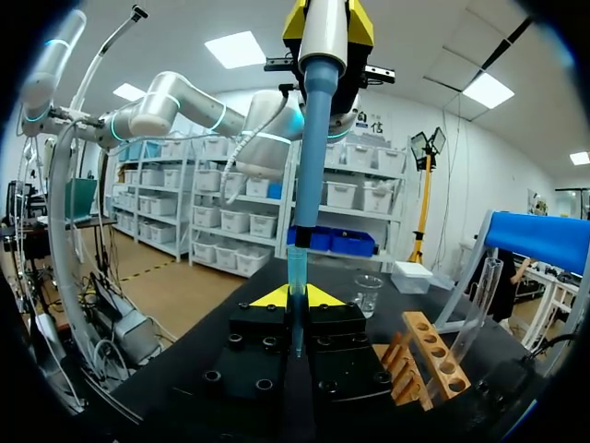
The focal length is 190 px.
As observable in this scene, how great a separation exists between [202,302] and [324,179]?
1843 millimetres

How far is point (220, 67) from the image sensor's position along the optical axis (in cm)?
192.0

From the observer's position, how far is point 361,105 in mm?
2199

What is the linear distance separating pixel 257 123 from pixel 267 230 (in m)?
1.75

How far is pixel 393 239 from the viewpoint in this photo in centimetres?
213.8

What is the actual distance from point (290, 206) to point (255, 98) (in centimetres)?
159.9

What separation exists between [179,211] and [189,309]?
51.69 inches

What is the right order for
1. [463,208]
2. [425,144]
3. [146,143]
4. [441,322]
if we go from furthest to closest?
1. [146,143]
2. [463,208]
3. [425,144]
4. [441,322]

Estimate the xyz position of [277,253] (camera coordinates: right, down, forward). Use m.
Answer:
(-0.222, 0.382, 1.948)

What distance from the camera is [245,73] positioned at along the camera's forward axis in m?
2.09

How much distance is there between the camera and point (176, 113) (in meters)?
0.41

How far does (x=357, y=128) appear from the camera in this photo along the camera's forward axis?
2.23 metres

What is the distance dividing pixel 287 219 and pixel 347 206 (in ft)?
1.96

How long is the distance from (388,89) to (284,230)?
2271 mm

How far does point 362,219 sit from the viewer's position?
231.1 centimetres

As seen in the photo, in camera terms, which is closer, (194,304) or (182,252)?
(194,304)

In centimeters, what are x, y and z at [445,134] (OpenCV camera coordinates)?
(207.7, -114.9, 199.1)

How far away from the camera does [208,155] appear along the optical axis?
2.05 m

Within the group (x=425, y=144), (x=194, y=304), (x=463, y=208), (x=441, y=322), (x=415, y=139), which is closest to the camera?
(x=441, y=322)

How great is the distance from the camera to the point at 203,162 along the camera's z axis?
2.46 meters

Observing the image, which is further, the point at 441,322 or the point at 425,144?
the point at 425,144

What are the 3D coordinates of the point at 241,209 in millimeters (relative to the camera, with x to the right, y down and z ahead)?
(-778, -77, 2544)

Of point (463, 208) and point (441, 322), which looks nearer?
point (441, 322)
